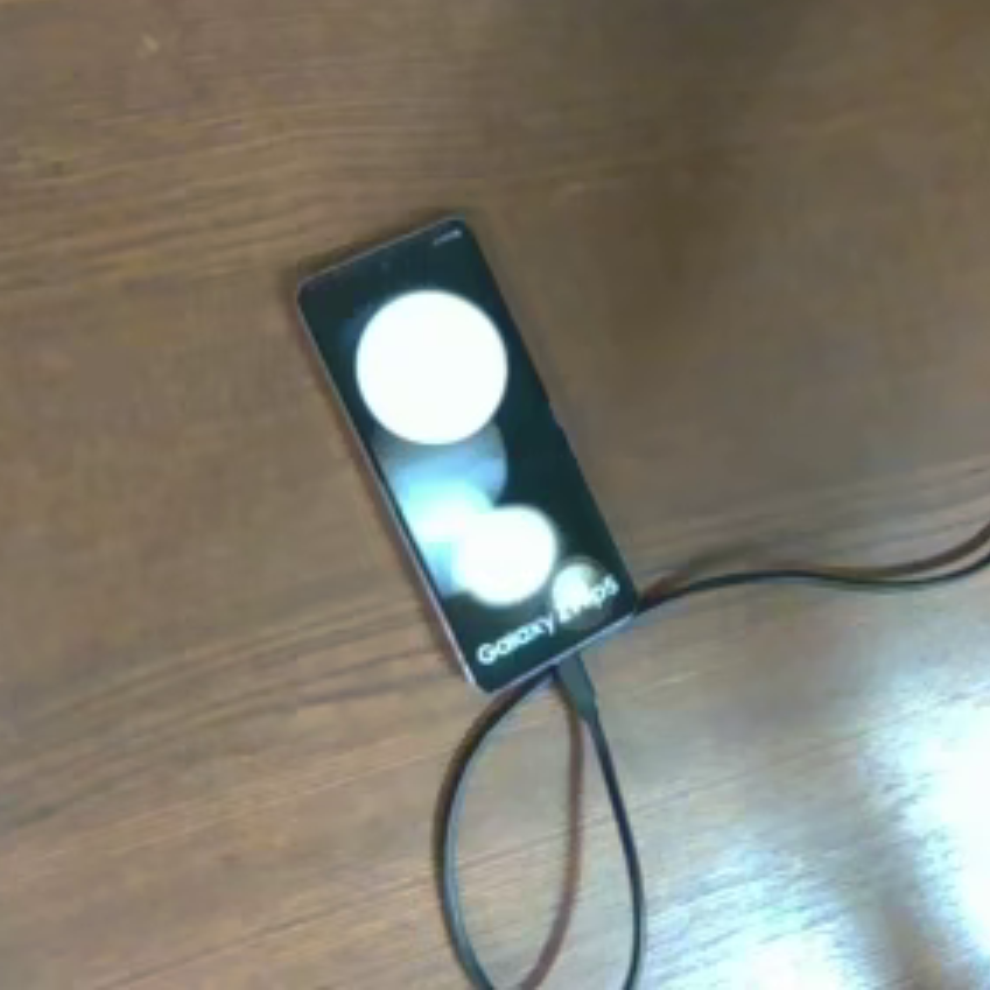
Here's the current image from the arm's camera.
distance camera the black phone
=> 41.4cm
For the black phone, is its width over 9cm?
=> No
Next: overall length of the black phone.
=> 16.5cm
